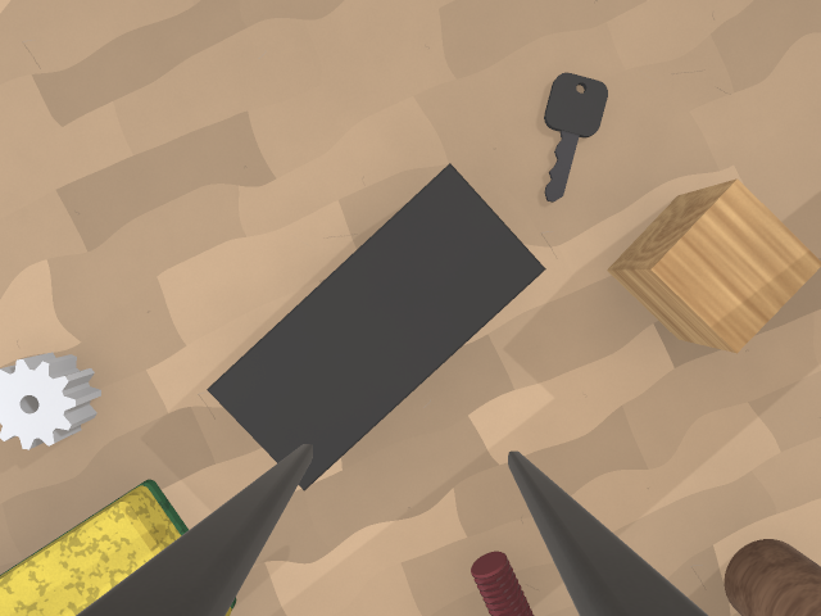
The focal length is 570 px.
(1) From the hand camera, give the key's vertical offset from the gripper centerline.
a. up by 4 inches b. down by 4 inches
Solution: a
(2) What lateral offset do the fingertips have to make up to be aligned with the gear?
a. right by 5 inches b. left by 5 inches
Solution: b
(3) What's the horizontal offset of the cube at pixel (x=715, y=266) from the tool tip in this view?
a. right by 4 inches b. left by 4 inches
Solution: a
(4) Ignoring left-right and up-down, how far ahead of the fingers along the gripper's pointing direction is the gear? Answer in inches. No need to be exact.
Solution: 2 inches
(5) How big is the sideways gap from the hand to the surface at (x=692, y=490), and which way?
a. right by 5 inches b. left by 5 inches
Solution: a
